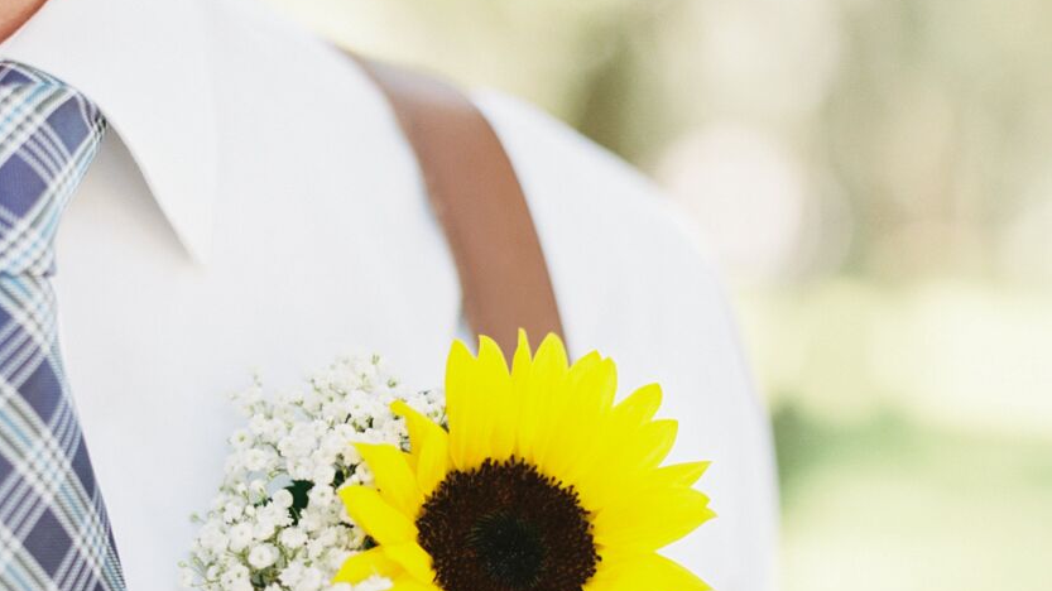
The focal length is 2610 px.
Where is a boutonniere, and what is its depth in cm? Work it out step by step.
Position in the image: (442, 538)
Edges: (183, 568), (706, 508)
Span in the image = sqrt((706 - 183)^2 + (568 - 508)^2) = 526 px
Real span ≈ 10.8 cm
Depth = focal length * real span / span in the image = 2610 * 10.8 / 526 = 53.6 cm
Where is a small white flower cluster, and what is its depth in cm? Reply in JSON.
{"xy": [297, 546], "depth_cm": 53.5}
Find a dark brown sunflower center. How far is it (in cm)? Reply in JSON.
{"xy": [508, 546], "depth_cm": 53.9}
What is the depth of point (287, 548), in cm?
53.6
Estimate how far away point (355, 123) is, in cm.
61.5
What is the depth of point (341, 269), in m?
0.59
